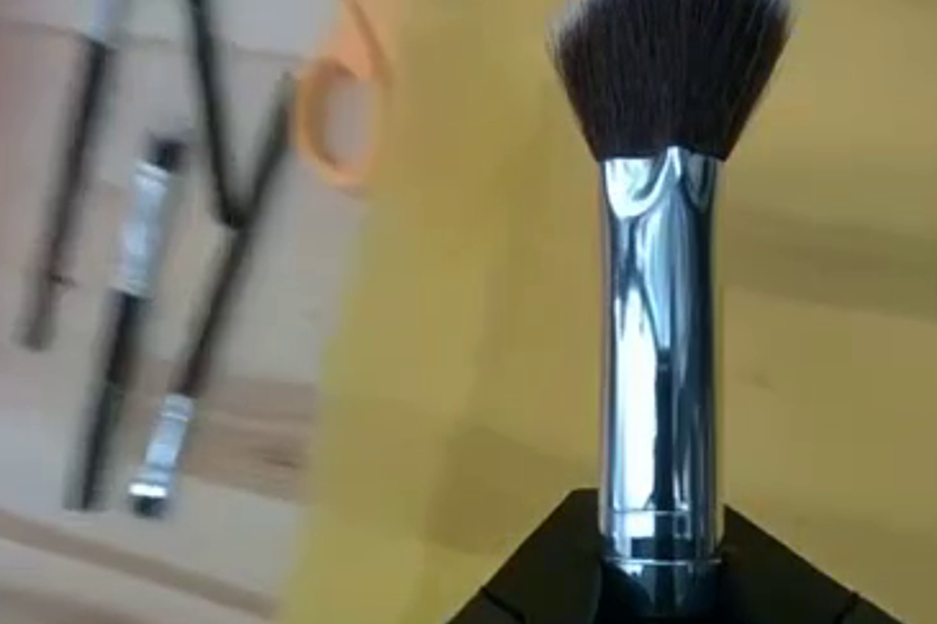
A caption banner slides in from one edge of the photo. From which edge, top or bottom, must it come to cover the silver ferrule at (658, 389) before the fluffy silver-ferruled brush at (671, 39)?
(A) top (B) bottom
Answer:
(B) bottom
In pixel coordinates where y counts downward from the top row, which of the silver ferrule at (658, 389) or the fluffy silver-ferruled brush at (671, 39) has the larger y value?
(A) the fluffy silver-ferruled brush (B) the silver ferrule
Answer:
(B) the silver ferrule
